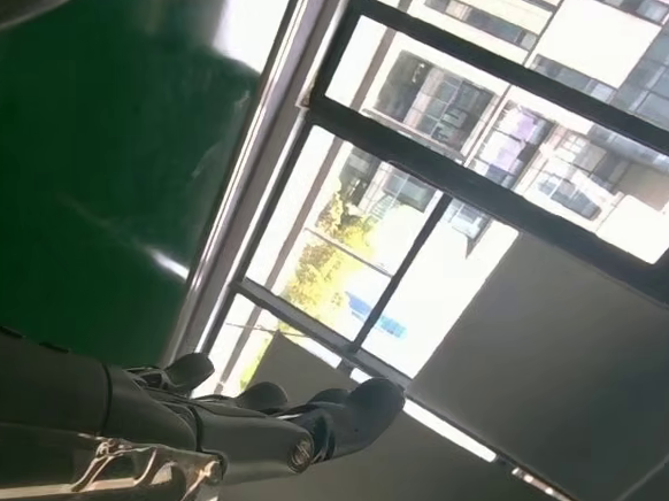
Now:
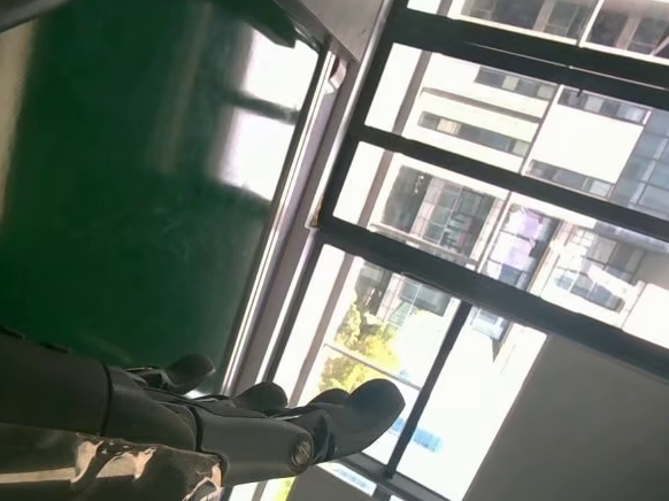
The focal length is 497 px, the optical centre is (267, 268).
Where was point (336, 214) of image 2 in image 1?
[328, 94]
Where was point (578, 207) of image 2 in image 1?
[577, 108]
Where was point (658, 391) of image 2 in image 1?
[610, 294]
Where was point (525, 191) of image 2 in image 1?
[527, 86]
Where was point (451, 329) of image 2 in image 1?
[428, 222]
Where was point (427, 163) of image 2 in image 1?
[429, 47]
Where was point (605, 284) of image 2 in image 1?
[586, 192]
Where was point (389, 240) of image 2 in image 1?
[380, 127]
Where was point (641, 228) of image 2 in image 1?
[636, 135]
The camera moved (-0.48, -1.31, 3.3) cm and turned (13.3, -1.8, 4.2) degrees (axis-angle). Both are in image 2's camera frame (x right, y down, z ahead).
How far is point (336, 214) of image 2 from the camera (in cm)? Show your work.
Same point in image 1: (328, 94)
Lens distortion: small
With the camera's turn undone = (328, 94) rotated by (-13.3, 1.8, -4.2) degrees = (332, 211)
Disparity in x = 332 - 336 = -4 px, too small to triangulate
Estimated depth ≈ 309.3 cm
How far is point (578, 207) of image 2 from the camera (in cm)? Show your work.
Same point in image 1: (577, 108)
Lens distortion: small
With the camera's turn undone = (577, 108) rotated by (-13.3, 1.8, -4.2) degrees = (575, 205)
Disparity in x = 575 - 578 = -3 px, too small to triangulate
Estimated depth ≈ 262.4 cm
